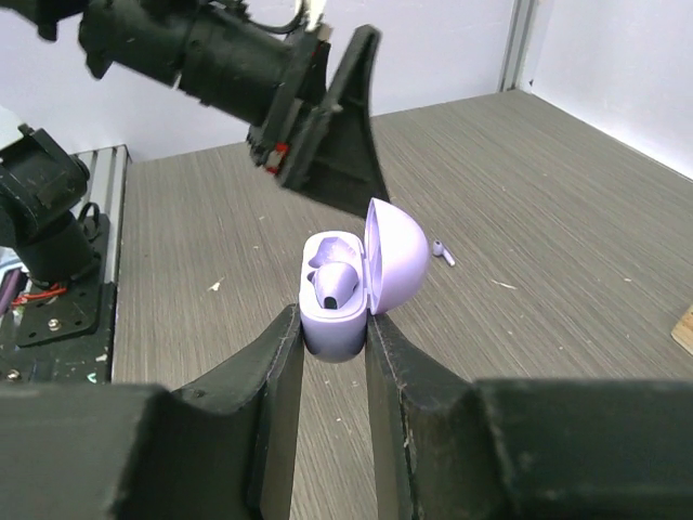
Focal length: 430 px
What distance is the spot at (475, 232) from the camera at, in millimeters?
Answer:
Depth: 485 millimeters.
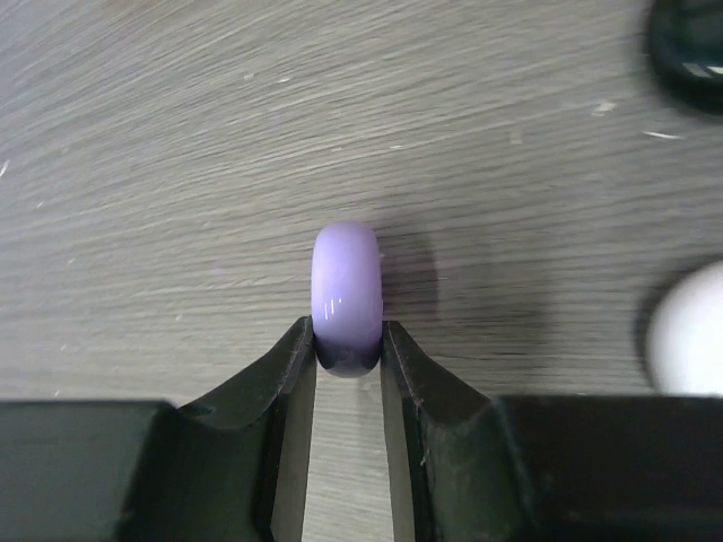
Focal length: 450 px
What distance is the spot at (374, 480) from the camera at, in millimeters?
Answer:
Depth: 165 millimeters.
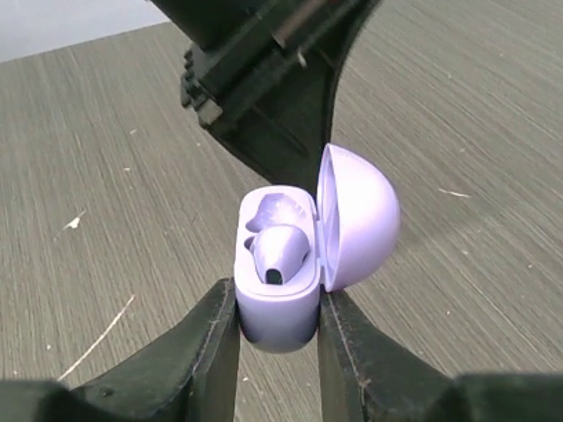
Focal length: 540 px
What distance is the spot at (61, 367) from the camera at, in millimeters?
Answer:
Depth: 325 millimeters.
